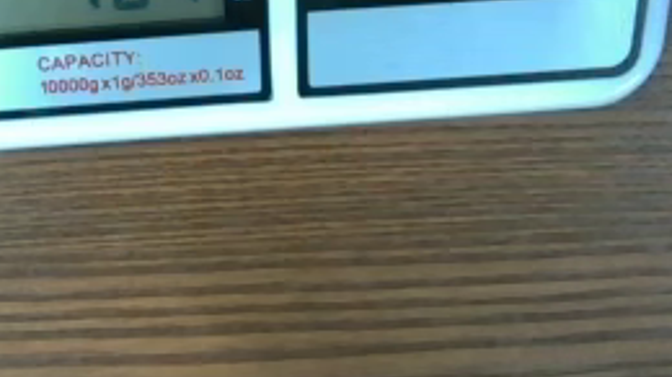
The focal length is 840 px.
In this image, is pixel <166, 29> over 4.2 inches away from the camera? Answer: yes
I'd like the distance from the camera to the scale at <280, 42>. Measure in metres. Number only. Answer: 0.164
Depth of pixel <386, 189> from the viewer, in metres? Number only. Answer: 0.193
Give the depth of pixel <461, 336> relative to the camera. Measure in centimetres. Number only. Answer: 20.5
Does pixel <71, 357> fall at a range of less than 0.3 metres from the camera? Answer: yes
